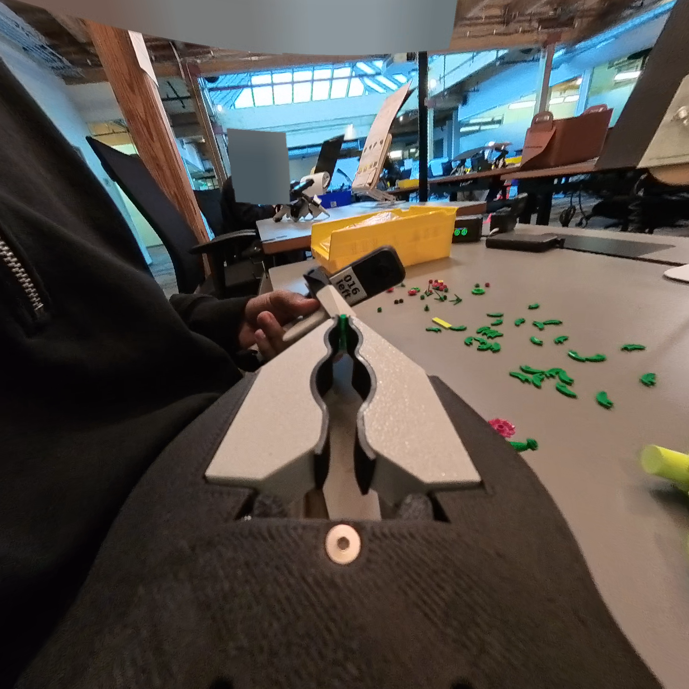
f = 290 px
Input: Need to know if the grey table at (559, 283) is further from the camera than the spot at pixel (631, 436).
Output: yes
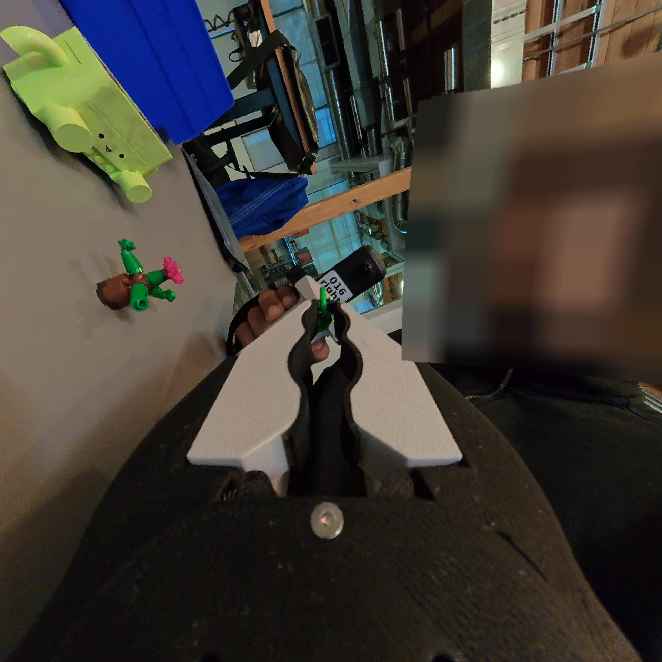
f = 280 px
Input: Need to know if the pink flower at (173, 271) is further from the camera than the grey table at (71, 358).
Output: yes
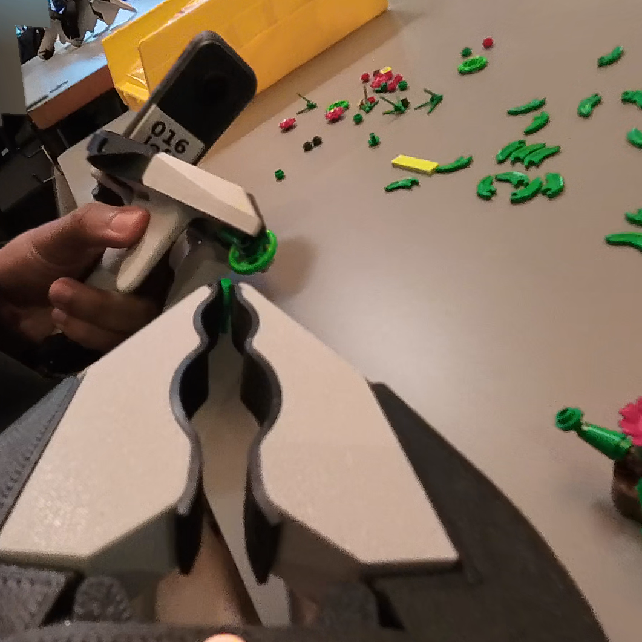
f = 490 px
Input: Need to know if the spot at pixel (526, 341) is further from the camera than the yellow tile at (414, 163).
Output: no
